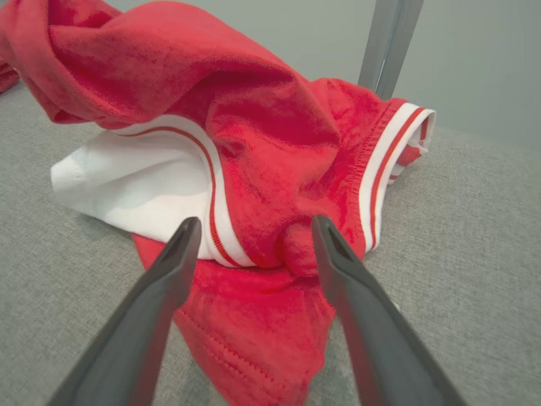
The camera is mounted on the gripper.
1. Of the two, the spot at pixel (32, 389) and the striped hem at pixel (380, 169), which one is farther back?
The striped hem at pixel (380, 169).
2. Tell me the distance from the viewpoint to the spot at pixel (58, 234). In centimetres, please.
16.4 centimetres.
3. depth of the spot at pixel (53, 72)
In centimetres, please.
9.6 centimetres.
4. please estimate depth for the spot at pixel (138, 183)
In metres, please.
0.150 metres.
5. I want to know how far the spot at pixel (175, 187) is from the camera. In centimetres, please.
14.9 centimetres.
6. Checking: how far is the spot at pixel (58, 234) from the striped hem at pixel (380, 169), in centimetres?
20.2 centimetres.
